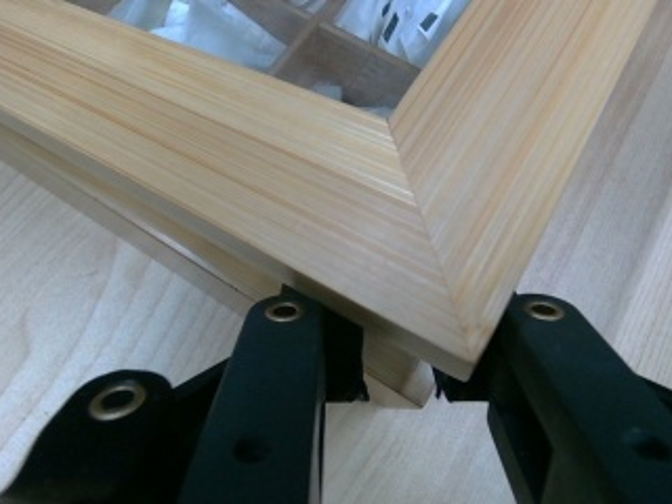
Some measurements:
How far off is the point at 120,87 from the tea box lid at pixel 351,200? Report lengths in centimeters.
5.5 centimeters
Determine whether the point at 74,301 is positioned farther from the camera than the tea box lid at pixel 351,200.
Yes
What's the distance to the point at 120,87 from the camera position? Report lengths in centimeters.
9.4 centimeters
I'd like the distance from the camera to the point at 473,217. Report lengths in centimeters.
7.7 centimeters
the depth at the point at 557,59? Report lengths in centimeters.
8.5 centimeters
